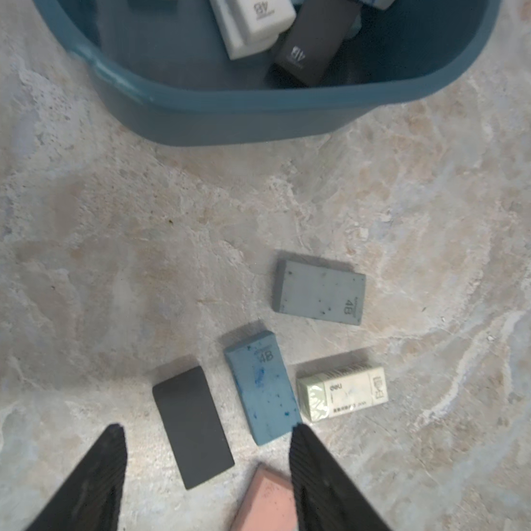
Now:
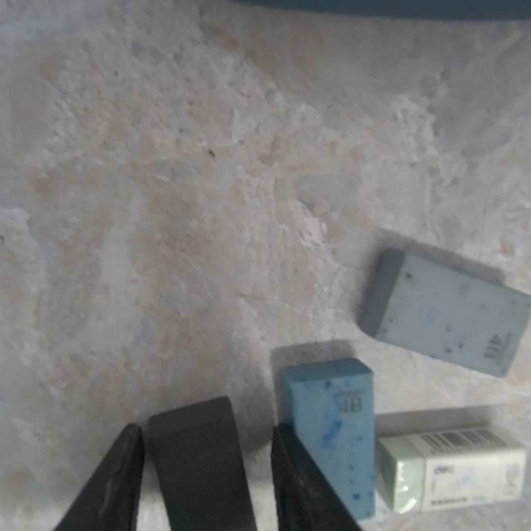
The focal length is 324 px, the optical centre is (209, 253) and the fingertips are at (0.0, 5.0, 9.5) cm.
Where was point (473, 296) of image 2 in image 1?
[329, 279]
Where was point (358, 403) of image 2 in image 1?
[270, 354]
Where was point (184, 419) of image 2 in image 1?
[175, 385]
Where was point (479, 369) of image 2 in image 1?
[347, 322]
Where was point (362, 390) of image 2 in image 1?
[270, 345]
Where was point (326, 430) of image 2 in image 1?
[256, 376]
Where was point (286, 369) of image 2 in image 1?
[233, 343]
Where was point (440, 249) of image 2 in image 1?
[311, 256]
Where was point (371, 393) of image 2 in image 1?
[277, 346]
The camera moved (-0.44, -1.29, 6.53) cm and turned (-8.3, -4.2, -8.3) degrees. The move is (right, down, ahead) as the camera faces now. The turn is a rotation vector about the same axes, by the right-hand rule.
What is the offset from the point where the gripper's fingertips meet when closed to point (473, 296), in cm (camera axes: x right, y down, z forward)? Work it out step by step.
Same point in image 1: (329, 279)
Lens distortion: small
Corrected for the turn = (329, 279) rotated by (8.3, 4.2, 8.3) degrees = (354, 251)
Disparity in x = 354 − 473 = -119 px
Pixels from centre = 354 − 209 = 145 px
Depth = (focal length × move right − pixels from centre × move ahead) / disparity = (324 × (-0.44) − 145 × 6.53) / (-119) = (-142.56 − 946.85) / (-119) = -1089.41 / (-119) = 9.2 cm
Right of the camera = (x − centre x) × depth / focal length = (473 − 209) × 9.2 / 324 = 7.5 cm
Down from the camera = (y − centre y) × depth / focal length = (296 − 253) × 9.2 / 324 = 1.2 cm
Offset = (right, down, depth) − fingertips = (7.5, 1.2, 9.2) − (0.0, 5.0, 9.5) = (7.5, -3.8, -0.3) cm
If I closed now, would that point be between the fingertips? no
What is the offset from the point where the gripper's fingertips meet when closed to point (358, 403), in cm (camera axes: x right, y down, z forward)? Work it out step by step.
Same point in image 1: (270, 354)
Lens distortion: small
Corrected for the turn = (270, 354) rotated by (8.3, 4.2, 8.3) degrees = (281, 315)
Disparity in y = 315 − 403 = -88 px
Pixels from centre = 315 − 253 = 62 px
Depth = (focal length × move down − pixels from centre × move ahead) / disparity = (324 × (-1.29) − 62 × 6.53) / (-88) = (-417.96 − 404.86) / (-88) = -822.82 / (-88) = 9.4 cm
Right of the camera ≈ 4.3 cm
Down from the camera ≈ 4.1 cm
Offset = (right, down, depth) − fingertips = (4.3, 4.1, 9.4) − (0.0, 5.0, 9.5) = (4.3, -0.9, -0.1) cm
If I closed now, would that point be between the fingertips? maybe
